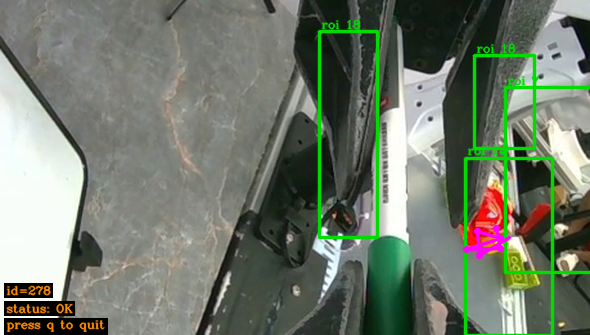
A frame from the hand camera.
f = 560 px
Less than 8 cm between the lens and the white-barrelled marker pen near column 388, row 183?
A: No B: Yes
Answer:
A
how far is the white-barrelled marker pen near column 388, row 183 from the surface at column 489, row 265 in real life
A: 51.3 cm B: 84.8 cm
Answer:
B
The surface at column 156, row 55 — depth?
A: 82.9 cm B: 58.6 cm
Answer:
B
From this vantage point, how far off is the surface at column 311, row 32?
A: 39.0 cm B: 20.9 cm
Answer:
B
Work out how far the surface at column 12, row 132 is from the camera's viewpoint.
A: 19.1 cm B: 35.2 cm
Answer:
B
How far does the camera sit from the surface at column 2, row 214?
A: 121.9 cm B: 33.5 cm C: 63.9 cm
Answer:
B
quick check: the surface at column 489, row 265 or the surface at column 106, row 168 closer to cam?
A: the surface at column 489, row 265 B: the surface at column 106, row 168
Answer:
B
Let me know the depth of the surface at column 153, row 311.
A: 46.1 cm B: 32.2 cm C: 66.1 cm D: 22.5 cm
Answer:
A
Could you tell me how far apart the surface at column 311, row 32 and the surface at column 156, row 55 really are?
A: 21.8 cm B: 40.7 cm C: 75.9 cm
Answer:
B
